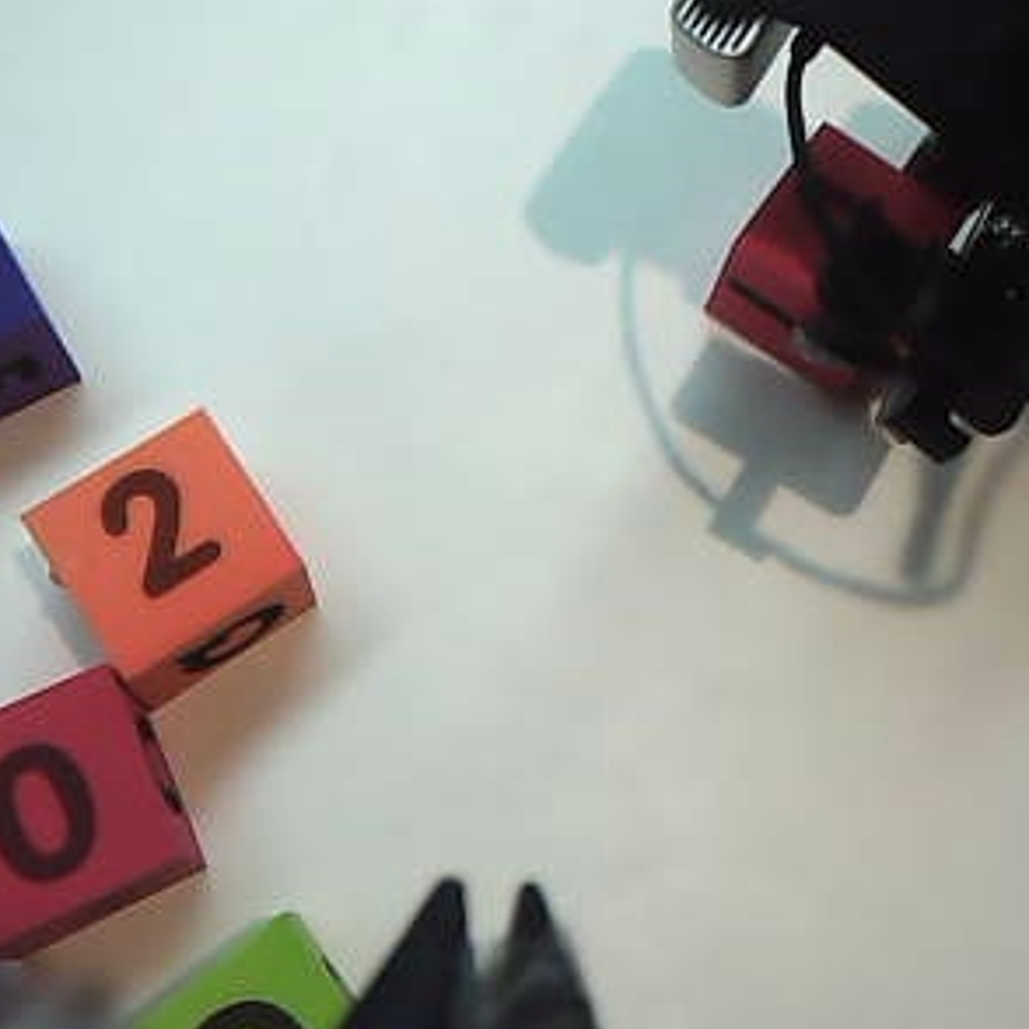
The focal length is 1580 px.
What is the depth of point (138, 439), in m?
0.456
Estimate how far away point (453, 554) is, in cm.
45.6
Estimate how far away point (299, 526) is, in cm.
45.3
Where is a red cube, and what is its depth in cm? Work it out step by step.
Pixel: (54, 820)
Endpoints: (0, 707), (89, 920)
Size in the image = sqrt((89 - 0)^2 + (920 - 707)^2) = 231 px
True size ≈ 5.3 cm
Depth = focal length * true size / size in the image = 1580 * 5.3 / 231 = 36.3 cm
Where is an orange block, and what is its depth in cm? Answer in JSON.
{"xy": [169, 547], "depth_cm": 39.5}
